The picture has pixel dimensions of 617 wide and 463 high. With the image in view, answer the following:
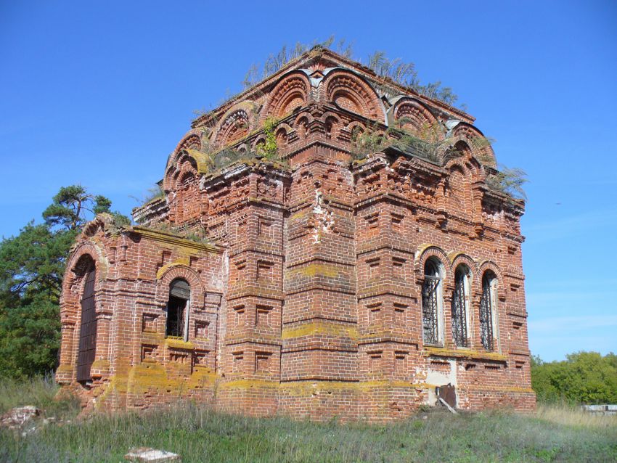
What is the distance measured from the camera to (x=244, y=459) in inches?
356

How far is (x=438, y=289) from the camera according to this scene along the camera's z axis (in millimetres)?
14750

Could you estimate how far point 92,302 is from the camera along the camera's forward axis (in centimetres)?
1399

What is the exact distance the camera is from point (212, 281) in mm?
14430

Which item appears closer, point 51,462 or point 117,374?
point 51,462

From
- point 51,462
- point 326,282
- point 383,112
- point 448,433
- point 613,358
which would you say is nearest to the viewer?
point 51,462

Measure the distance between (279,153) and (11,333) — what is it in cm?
1317

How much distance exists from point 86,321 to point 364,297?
588 cm

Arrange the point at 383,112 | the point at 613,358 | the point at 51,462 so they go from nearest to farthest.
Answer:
the point at 51,462
the point at 383,112
the point at 613,358

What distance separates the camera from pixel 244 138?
16250 mm

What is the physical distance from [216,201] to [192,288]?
7.73 ft

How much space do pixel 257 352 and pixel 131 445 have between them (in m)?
4.24

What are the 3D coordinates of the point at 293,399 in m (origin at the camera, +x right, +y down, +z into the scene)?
(-0.29, 3.30, 13.12)

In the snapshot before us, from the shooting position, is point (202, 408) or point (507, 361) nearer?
point (202, 408)

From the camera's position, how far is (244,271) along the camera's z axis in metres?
14.0

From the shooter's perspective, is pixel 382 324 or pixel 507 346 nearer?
pixel 382 324

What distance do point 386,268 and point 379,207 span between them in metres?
1.35

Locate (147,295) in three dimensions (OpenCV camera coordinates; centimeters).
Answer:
(-322, 129, 1338)

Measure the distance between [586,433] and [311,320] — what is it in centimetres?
572

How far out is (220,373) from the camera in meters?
13.9

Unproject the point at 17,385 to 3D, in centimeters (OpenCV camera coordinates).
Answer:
(-709, 376, 1627)

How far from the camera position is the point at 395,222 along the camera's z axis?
14.1m

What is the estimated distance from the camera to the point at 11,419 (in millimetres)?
12438
